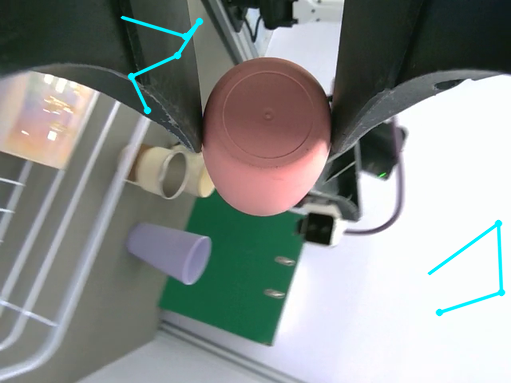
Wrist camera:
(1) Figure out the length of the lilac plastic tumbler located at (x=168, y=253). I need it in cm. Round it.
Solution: 15 centimeters
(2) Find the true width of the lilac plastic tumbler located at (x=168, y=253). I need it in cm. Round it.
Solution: 7 centimeters
